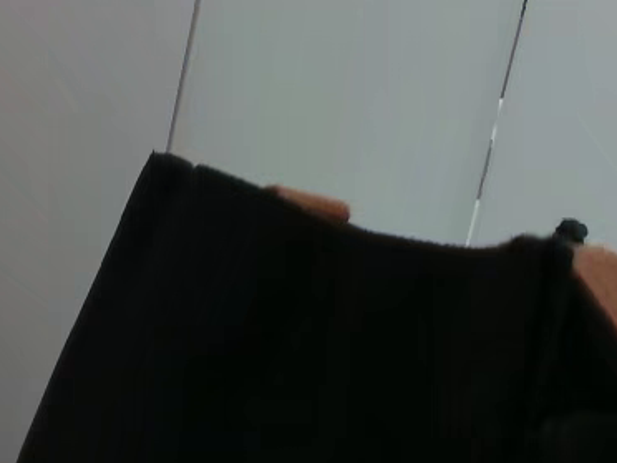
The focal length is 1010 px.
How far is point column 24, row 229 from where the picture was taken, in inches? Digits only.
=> 18.4
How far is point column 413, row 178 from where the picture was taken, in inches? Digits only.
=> 31.1
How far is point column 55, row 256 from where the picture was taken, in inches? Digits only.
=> 19.2
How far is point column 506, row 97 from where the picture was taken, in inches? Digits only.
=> 34.3
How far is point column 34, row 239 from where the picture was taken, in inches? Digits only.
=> 18.7
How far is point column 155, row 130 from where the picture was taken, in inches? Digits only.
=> 20.7
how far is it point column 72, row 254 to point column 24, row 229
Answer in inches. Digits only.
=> 1.4
